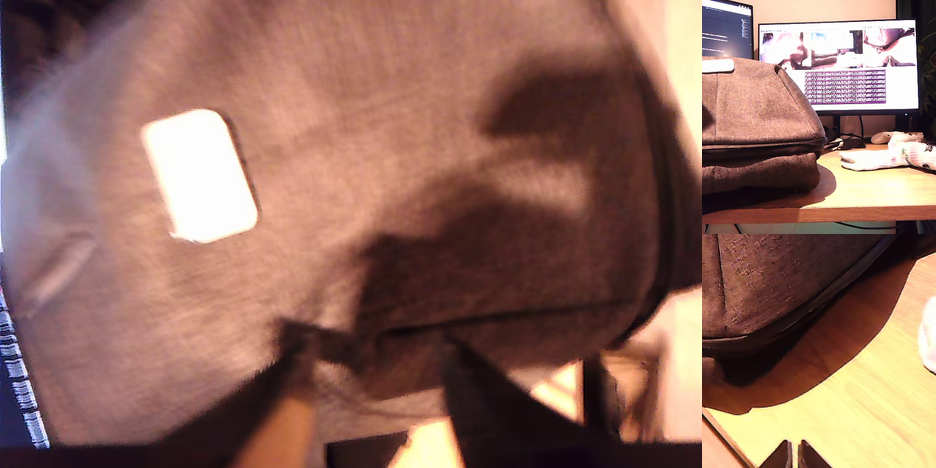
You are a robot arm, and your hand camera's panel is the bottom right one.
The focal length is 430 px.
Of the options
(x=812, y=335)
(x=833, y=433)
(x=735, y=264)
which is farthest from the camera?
(x=812, y=335)

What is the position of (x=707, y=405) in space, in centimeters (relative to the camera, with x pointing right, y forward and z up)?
(-9.1, 34.1, -4.4)

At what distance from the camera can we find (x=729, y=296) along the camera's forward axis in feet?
0.903

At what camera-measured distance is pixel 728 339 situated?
28.3cm

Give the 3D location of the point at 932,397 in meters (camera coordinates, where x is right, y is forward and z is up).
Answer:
(0.089, 0.342, -0.037)

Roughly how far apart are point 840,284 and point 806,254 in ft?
0.149

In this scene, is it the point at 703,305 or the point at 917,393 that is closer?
the point at 703,305

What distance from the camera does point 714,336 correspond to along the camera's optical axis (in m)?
0.280

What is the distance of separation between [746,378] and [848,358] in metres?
0.089

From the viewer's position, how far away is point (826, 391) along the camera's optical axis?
1.140 ft

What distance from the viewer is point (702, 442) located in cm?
113.0

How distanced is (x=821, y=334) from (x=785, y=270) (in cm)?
10.9

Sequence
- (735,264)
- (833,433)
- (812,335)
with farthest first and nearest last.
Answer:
(812,335) > (833,433) > (735,264)

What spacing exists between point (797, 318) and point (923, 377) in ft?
0.388

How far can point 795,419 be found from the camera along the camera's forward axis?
1.088 ft

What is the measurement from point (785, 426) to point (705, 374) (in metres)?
0.074

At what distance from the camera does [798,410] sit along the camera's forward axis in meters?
0.336

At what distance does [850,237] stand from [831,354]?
0.325 feet

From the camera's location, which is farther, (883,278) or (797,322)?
(883,278)

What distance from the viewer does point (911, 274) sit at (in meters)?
0.437

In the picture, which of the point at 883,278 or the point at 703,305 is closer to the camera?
the point at 703,305

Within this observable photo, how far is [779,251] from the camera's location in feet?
0.930

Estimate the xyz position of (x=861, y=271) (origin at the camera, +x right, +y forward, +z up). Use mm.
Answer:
(34, 352, 65)
